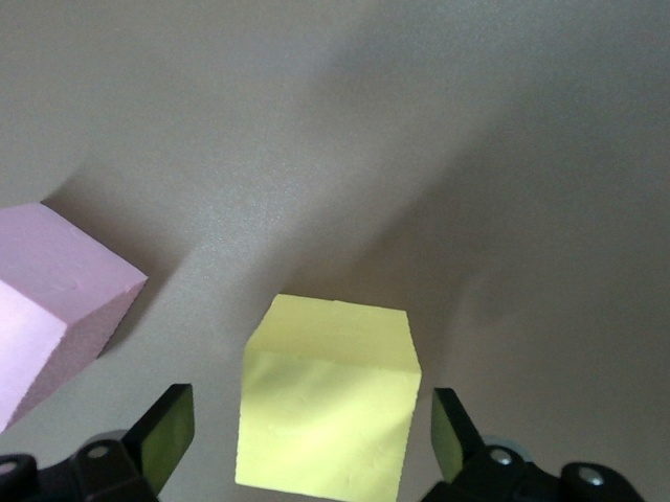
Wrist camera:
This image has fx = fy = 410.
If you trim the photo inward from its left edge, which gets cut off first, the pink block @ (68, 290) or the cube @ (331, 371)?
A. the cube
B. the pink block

B.

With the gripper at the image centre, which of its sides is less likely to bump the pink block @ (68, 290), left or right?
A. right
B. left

A.

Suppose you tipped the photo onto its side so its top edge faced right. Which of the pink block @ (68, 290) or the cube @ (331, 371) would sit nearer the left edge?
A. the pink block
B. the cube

B.

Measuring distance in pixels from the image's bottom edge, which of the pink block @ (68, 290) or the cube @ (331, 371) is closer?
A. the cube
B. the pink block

A.

